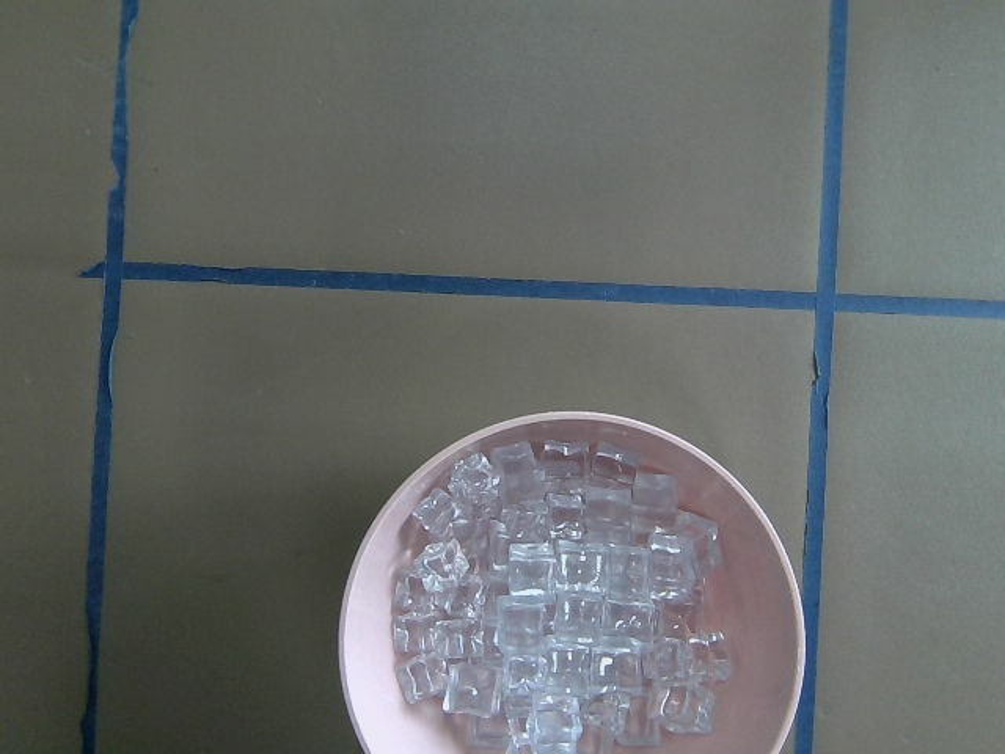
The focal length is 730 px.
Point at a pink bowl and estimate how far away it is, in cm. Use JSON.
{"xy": [756, 592], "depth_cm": 34.0}
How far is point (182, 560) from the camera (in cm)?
41.3
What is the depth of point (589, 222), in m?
0.411
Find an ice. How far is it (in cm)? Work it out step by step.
Pixel: (420, 674)
Edges: (398, 684), (447, 670)
Span in the image = √((447 - 398)² + (684 - 670)²) = 51 px
Physical span ≈ 2.4 cm
Depth = focal length × physical span / span in the image = 730 × 2.4 / 51 = 34.4 cm
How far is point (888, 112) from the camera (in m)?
0.409
